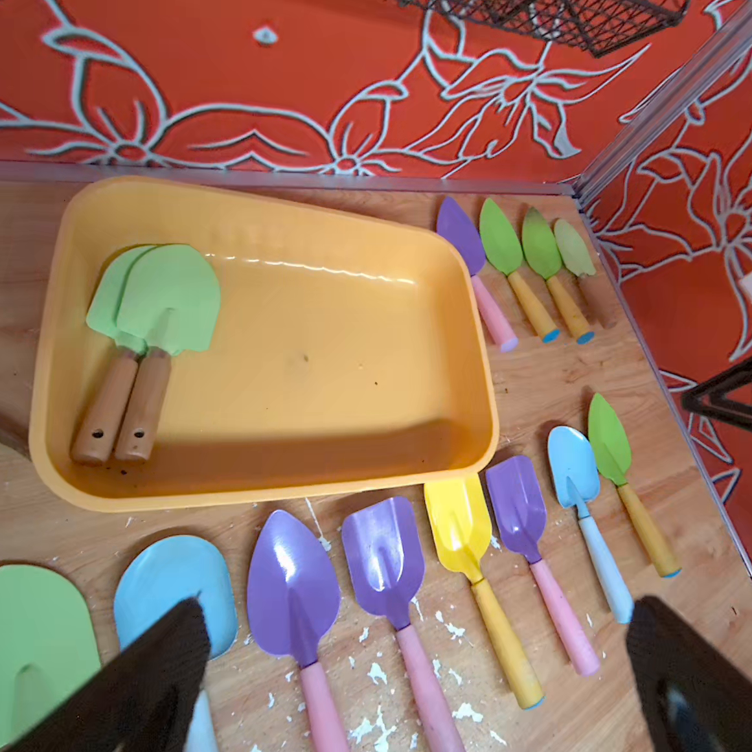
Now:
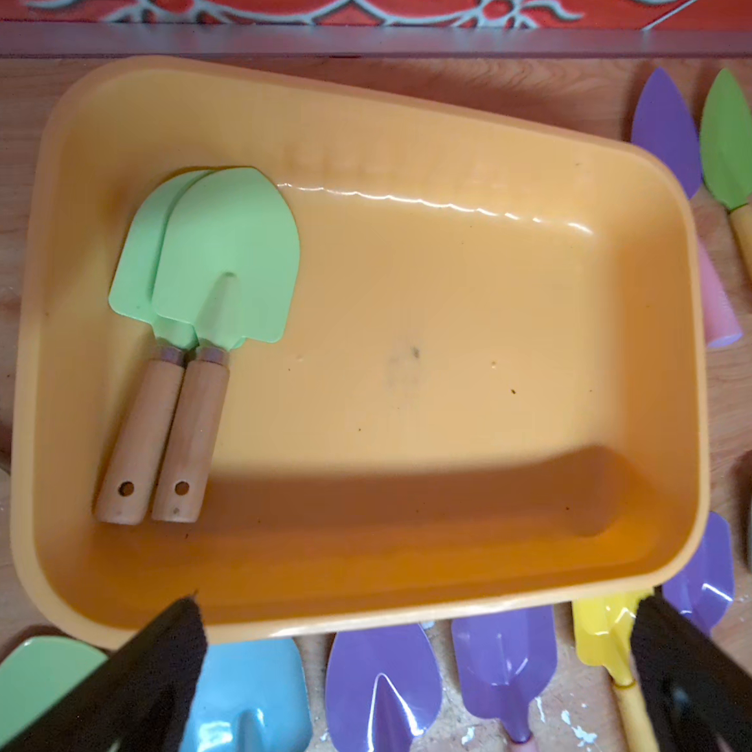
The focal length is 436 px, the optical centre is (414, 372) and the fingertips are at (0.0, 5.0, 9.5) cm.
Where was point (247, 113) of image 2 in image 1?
[187, 210]
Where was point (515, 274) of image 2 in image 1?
[370, 309]
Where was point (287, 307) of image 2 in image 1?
[212, 329]
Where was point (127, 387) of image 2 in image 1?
[97, 375]
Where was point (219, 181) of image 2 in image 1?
[164, 252]
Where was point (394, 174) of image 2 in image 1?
[284, 249]
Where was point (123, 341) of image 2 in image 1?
[93, 347]
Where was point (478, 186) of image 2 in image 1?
[340, 257]
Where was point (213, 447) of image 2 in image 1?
[160, 414]
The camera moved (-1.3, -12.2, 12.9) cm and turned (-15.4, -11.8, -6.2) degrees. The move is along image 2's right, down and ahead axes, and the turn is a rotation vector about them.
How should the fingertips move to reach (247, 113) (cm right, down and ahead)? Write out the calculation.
In image 1: (187, 210)
Lens distortion: small
With the camera's turn undone = (187, 210) rotated by (15.4, 11.8, 6.2) degrees = (293, 57)
Disparity in y = 57 - 113 = -56 px
Pixels from centre = 57 - 372 = -315 px
Depth = (focal length * move down - pixels from centre * move ahead) / disparity = (436 * (-12.2) - (-315) * 12.9) / (-56) = (-5319.2 - (-4063.5)) / (-56) = -1255.7 / (-56) = 22.4 cm
Right of the camera ~ -8.6 cm
Down from the camera ~ -12.4 cm
Offset = (right, down, depth) - fingertips = (-8.6, -12.4, 22.4) - (0.0, 5.0, 9.5) = (-8.6, -17.4, 12.9) cm
Between the fingers? no
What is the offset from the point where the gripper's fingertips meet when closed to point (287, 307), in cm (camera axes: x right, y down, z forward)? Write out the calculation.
In image 1: (212, 329)
Lens distortion: small
With the camera's turn undone = (212, 329) rotated by (15.4, 11.8, 6.2) degrees = (315, 194)
Disparity in y = 194 - 307 = -113 px
Pixels from centre = 194 - 372 = -178 px
Depth = (focal length * move down - pixels from centre * move ahead) / disparity = (436 * (-12.2) - (-178) * 12.9) / (-113) = (-5319.2 - (-2296.2)) / (-113) = -3023 / (-113) = 26.8 cm
Right of the camera ~ -7.8 cm
Down from the camera ~ -3.7 cm
Offset = (right, down, depth) - fingertips = (-7.8, -3.7, 26.8) - (0.0, 5.0, 9.5) = (-7.8, -8.7, 17.3) cm
Between the fingers? no
